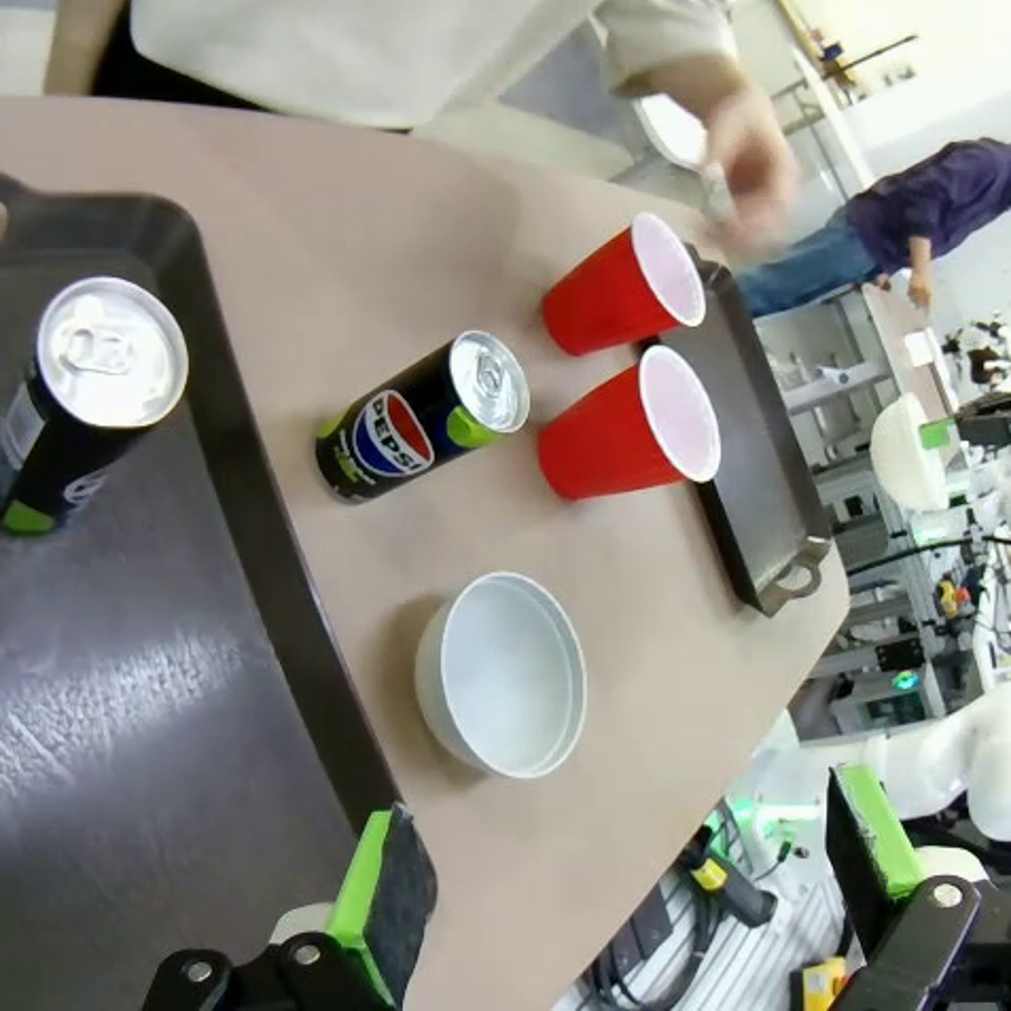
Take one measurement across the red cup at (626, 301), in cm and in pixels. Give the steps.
Real size: about 7.9 cm
Edge pixels: (590, 257), (654, 334)
Size in the image = sqrt((654 - 590)^2 + (334 - 257)^2) = 100 px
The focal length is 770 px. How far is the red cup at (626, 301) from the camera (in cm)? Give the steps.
Distance from the camera = focal length * real size / size in the image = 770 * 7.9 / 100 = 60.8 cm
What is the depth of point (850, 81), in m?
3.39
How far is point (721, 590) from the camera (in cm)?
76.3
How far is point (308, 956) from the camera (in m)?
0.10
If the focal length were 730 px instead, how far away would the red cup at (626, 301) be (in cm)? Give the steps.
Distance from the camera = focal length * real size / size in the image = 730 * 7.9 / 100 = 57.7 cm
